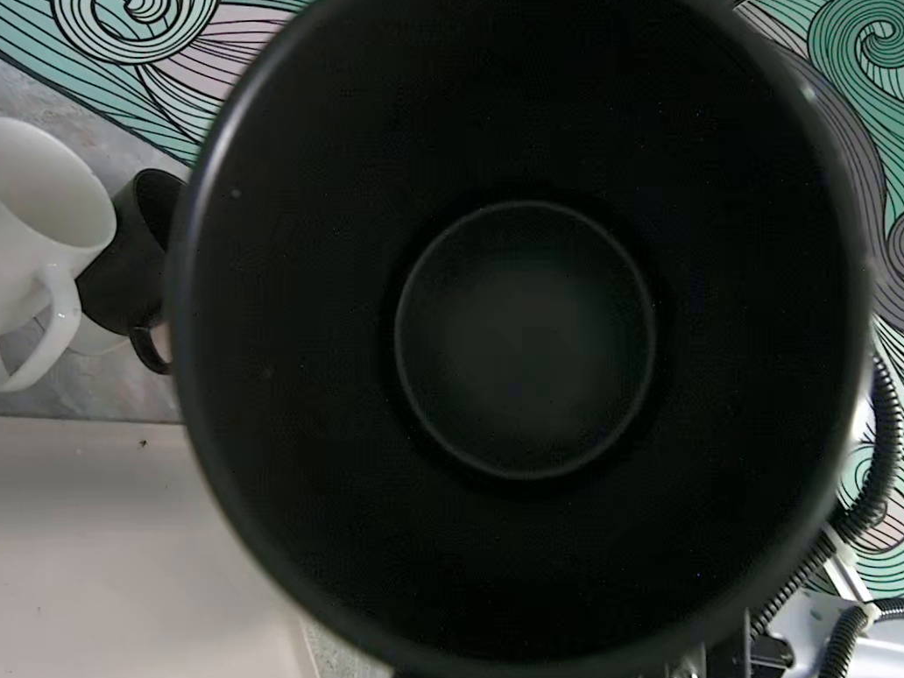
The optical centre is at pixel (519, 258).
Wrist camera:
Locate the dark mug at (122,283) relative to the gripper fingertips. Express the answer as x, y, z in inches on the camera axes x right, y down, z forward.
(-9.6, -1.9, 10.9)
